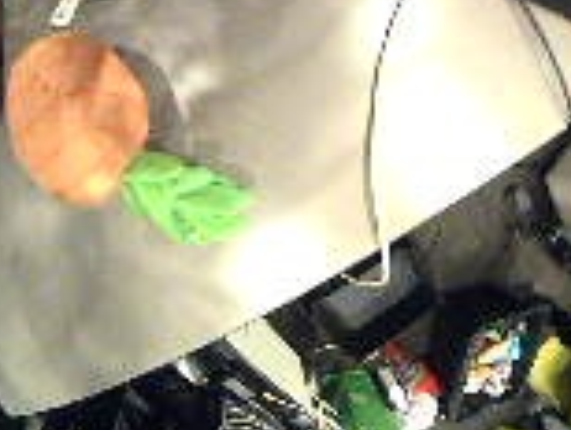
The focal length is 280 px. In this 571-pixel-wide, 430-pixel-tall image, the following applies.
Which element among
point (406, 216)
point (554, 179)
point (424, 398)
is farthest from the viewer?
point (424, 398)

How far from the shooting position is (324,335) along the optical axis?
40.65 inches

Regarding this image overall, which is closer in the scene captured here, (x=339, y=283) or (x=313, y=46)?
(x=313, y=46)

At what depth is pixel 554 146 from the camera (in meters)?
0.795

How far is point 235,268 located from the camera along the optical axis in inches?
9.00

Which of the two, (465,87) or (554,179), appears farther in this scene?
(554,179)

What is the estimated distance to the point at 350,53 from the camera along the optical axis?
0.593 feet

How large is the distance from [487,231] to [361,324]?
629mm

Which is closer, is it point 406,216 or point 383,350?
point 406,216

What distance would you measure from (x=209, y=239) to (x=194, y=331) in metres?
0.111

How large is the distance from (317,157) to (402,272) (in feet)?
2.842

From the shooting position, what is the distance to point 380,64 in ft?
0.590

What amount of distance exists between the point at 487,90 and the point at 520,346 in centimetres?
120.8

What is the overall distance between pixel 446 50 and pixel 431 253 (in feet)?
2.992

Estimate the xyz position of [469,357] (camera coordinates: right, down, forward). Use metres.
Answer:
(0.524, 0.492, 0.716)

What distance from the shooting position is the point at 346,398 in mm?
959

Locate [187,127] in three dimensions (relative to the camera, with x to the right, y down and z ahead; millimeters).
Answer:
(-72, -56, 199)

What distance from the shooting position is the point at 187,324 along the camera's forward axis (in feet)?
0.801

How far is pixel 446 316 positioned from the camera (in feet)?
3.332

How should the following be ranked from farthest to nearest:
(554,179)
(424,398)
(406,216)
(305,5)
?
1. (424,398)
2. (554,179)
3. (406,216)
4. (305,5)

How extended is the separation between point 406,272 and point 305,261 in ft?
2.744

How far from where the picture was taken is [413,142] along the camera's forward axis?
19.9 cm

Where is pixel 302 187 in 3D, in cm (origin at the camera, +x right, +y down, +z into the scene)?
(1.2, -2.0, 21.0)
